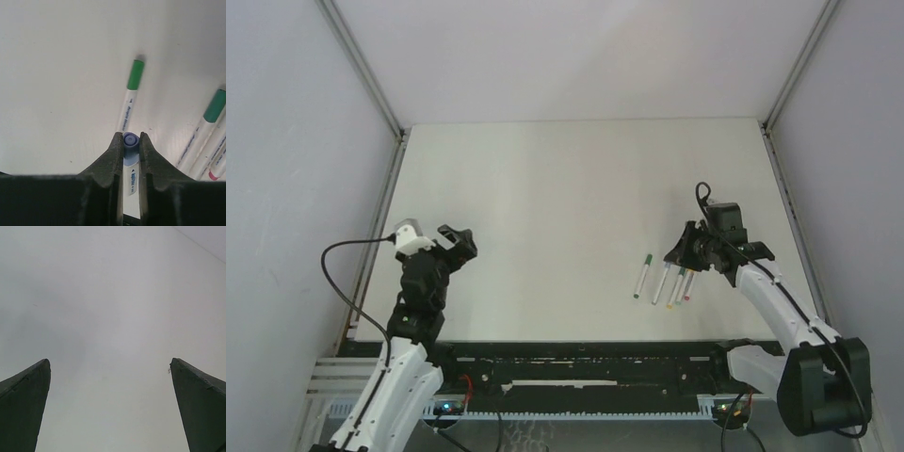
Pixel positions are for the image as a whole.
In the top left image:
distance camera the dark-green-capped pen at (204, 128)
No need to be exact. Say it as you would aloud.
nineteen centimetres

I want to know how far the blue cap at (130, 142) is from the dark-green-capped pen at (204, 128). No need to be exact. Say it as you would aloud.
ten centimetres

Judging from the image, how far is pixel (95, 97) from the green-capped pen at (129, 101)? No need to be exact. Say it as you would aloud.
five centimetres

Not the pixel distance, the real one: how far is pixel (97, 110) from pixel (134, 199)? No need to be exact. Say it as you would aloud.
thirteen centimetres

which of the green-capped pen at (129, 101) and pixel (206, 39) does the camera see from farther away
the green-capped pen at (129, 101)

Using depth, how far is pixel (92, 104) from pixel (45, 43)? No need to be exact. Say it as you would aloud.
ten centimetres

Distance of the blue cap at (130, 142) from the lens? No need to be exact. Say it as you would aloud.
thirteen centimetres

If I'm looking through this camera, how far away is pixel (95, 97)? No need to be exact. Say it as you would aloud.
twenty-six centimetres

